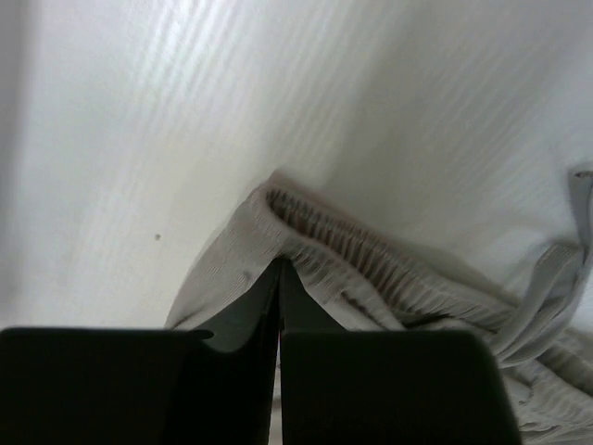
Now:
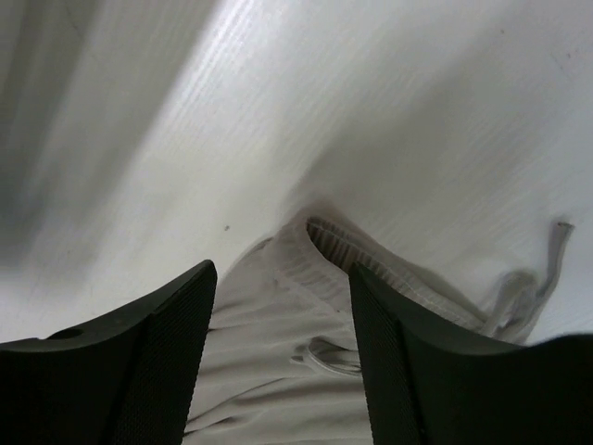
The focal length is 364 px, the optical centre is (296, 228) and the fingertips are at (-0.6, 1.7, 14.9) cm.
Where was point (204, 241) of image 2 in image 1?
[136, 256]
